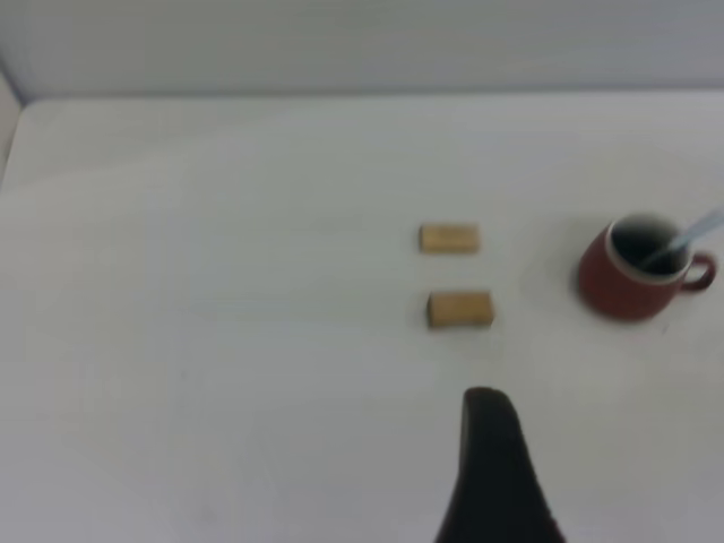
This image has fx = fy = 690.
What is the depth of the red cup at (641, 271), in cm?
64.7
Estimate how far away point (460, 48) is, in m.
0.798
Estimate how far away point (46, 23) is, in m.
0.749
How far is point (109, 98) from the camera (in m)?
0.829
